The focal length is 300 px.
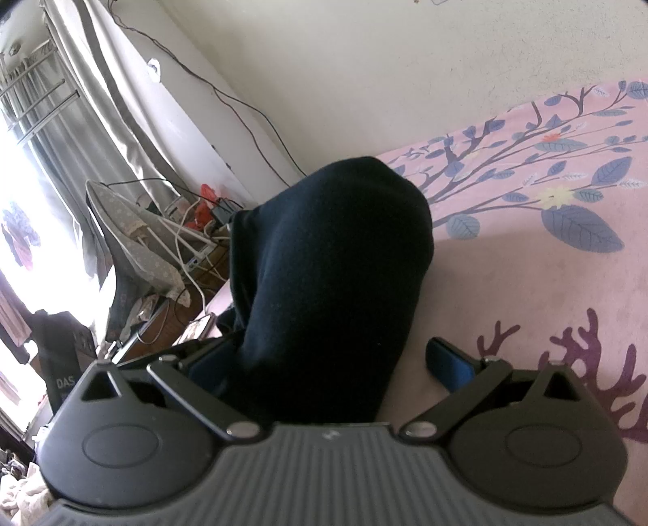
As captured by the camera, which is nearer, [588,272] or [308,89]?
[588,272]

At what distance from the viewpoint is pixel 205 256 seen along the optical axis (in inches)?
28.03

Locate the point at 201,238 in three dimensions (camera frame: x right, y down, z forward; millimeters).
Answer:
(-355, -94, 738)

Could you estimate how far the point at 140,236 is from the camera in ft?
2.186

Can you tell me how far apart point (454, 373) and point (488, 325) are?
0.047 metres

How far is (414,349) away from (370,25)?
483mm

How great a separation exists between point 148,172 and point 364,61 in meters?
0.961

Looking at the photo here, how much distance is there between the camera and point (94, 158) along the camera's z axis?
148.4 centimetres

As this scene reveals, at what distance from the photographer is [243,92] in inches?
25.79

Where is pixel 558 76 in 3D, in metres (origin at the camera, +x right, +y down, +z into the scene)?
(0.298, -0.265, 0.257)

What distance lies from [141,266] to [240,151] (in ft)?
1.283

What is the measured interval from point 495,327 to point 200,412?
135mm

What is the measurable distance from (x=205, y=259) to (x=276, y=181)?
0.272 m

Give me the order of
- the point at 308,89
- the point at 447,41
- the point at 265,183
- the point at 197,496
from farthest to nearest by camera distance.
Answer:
the point at 265,183 > the point at 308,89 > the point at 447,41 > the point at 197,496

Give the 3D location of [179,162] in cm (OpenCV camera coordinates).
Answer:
(-53.1, -37.8, 88.0)

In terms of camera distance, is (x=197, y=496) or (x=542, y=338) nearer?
(x=197, y=496)

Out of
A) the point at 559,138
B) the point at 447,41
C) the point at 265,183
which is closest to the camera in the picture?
the point at 559,138

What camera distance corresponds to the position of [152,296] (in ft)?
2.504

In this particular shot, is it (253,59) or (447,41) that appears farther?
(253,59)

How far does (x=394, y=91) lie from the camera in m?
0.448

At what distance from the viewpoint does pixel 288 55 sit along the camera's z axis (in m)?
0.500

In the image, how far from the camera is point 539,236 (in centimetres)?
15.4

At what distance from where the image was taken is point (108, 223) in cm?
62.5
